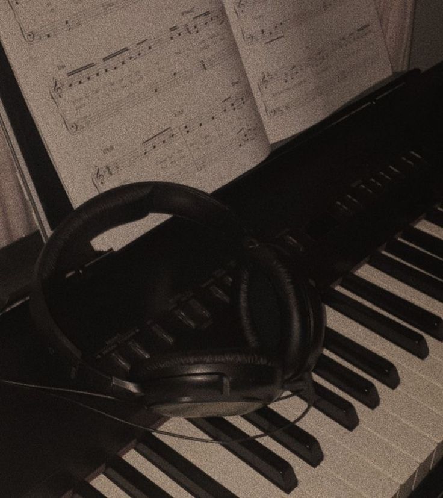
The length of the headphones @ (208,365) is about 7.5 in.
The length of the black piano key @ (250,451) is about 3.4 in.
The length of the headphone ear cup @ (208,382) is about 3.6 in.
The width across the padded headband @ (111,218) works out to 5.1 in.
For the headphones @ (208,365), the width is 5.4 in.
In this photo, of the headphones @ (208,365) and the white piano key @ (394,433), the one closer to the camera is the headphones.
